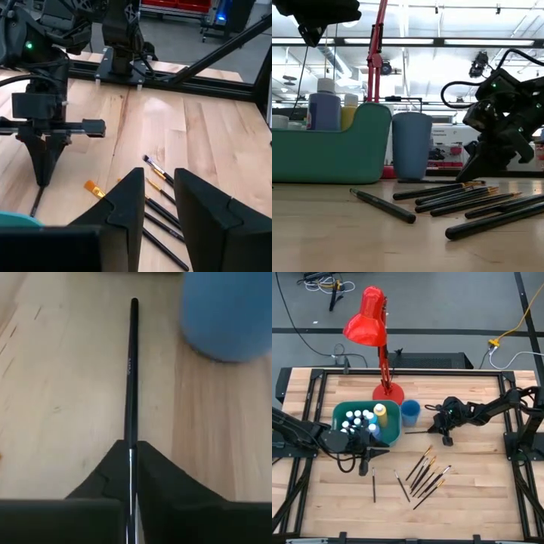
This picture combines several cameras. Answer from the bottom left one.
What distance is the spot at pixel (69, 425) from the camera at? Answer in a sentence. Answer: From where the picture was taken, the spot at pixel (69, 425) is about 3.9 inches away.
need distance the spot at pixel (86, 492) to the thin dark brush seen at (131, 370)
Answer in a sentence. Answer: A straight line from the spot at pixel (86, 492) to the thin dark brush seen at (131, 370) would be 2.6 inches long.
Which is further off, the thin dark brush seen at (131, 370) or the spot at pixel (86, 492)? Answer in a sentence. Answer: Checking the thin dark brush seen at (131, 370) against the spot at pixel (86, 492), the farther from the camera turns out to be the thin dark brush seen at (131, 370).
